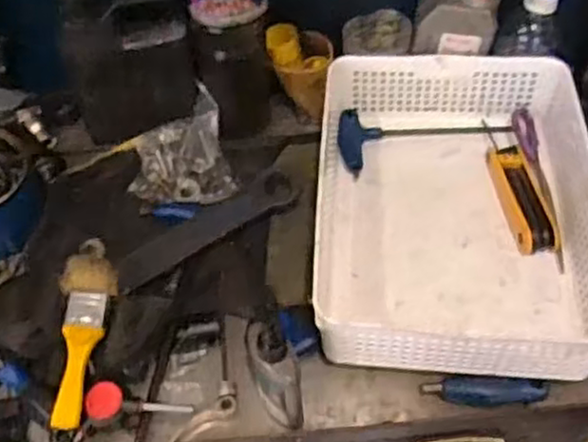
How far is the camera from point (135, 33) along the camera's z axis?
0.700 m

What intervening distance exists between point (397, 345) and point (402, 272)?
0.368 ft

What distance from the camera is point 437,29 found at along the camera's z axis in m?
0.726

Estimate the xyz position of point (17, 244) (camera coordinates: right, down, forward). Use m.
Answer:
(-0.287, 0.025, 0.725)

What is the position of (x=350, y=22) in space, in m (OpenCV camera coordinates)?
(0.064, -0.222, 0.776)

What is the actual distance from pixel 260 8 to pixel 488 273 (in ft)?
1.072

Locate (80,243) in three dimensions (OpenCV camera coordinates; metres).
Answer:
(-0.215, 0.023, 0.703)

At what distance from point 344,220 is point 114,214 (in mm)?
240

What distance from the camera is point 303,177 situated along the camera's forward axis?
741mm

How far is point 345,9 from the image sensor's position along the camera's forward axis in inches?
29.17

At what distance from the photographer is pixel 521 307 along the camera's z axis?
637mm

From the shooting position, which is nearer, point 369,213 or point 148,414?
point 148,414

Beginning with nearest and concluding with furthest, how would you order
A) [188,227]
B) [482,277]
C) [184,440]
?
[184,440], [482,277], [188,227]

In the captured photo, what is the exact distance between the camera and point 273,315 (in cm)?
66.5

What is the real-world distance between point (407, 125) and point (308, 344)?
28.8cm

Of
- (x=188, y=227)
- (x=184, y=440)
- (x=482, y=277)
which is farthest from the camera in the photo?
(x=188, y=227)

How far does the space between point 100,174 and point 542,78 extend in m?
0.480

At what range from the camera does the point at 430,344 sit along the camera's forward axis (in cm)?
57.1

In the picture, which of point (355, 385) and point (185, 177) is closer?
point (355, 385)

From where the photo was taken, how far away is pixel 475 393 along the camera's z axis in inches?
24.17

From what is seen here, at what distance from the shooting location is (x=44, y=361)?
2.073ft

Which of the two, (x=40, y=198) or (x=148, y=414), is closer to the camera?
(x=148, y=414)
